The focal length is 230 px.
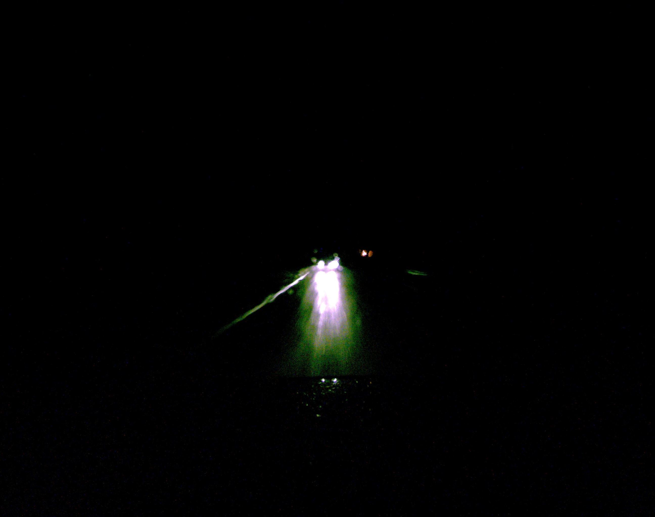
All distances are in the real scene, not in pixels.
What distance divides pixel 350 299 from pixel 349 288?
327 centimetres

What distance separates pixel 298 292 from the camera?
1165 centimetres

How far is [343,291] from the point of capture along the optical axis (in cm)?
1164

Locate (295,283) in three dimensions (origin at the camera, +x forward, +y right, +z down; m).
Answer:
(15.60, -2.23, 1.55)

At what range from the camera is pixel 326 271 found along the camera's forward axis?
28.1m

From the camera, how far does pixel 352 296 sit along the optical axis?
998 centimetres

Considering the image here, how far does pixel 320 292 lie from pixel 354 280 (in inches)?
257

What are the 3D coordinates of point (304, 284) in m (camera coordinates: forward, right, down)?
(14.81, -1.53, 1.54)

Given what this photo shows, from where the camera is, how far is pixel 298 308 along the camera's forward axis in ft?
26.0

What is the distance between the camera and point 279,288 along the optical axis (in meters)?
12.0

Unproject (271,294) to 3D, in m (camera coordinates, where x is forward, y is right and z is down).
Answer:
(10.07, -2.51, 1.48)

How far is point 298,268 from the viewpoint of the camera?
2989 cm

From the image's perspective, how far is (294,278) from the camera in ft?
54.8

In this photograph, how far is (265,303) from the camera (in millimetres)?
8620
